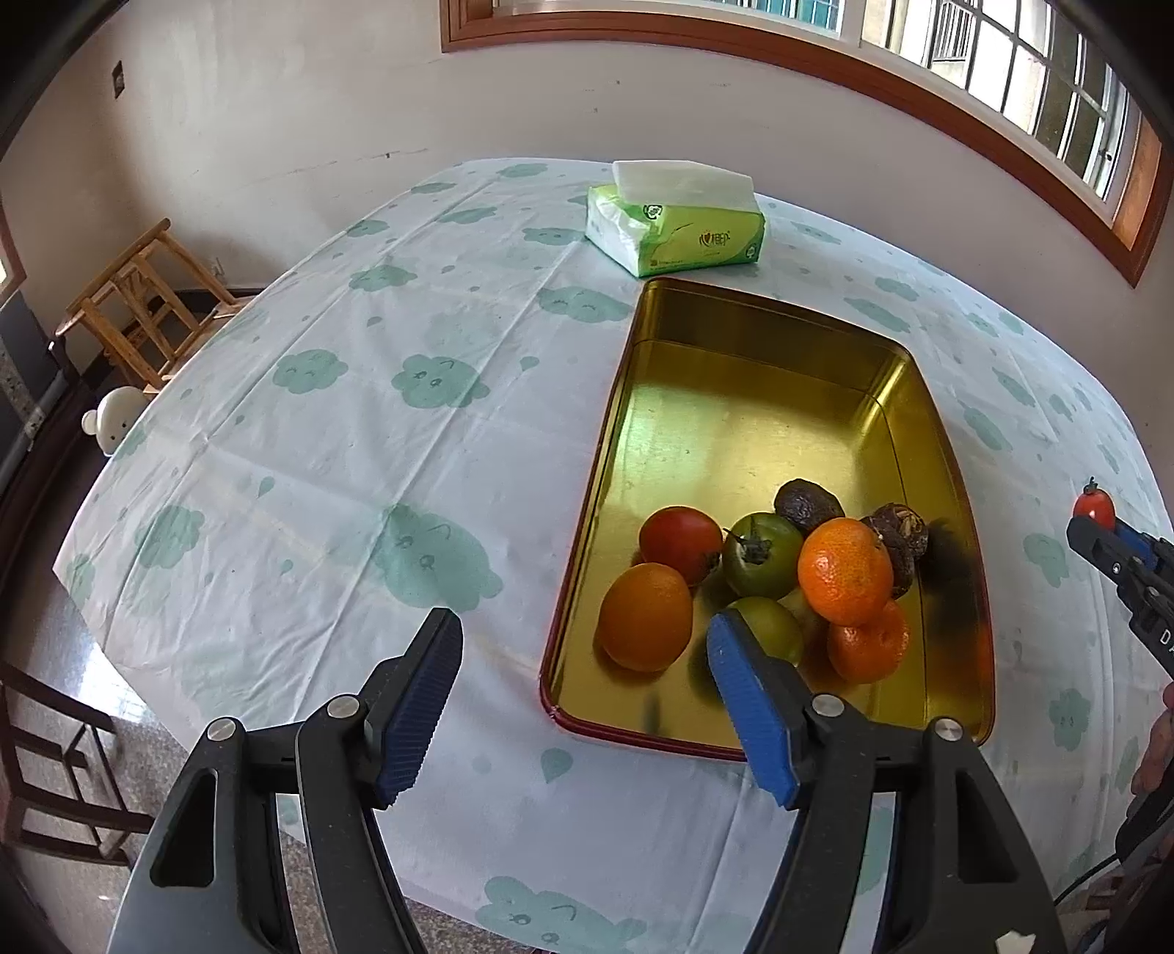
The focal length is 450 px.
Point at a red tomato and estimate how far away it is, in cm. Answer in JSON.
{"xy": [681, 534], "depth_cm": 17.2}
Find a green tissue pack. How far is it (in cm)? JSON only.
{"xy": [676, 221], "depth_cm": 29.7}
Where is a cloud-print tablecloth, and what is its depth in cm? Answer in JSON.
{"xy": [331, 441], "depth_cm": 22.9}
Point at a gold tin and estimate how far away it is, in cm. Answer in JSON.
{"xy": [734, 412], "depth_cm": 24.6}
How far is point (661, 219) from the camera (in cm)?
29.4
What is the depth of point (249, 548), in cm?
18.9
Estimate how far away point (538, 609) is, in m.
0.182
